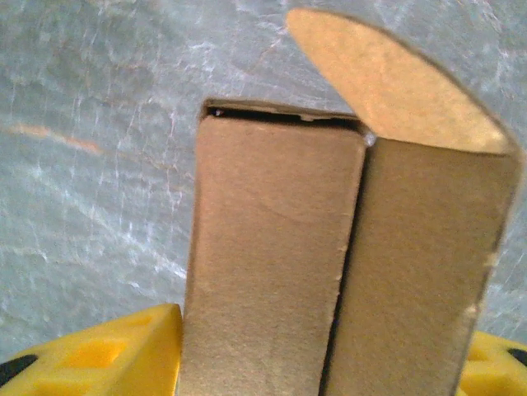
In the wrist view, how should the gripper be shifted to sit in line with the box located at [272, 256]? A rough figure will do.

Right 0 inches and up 1 inch

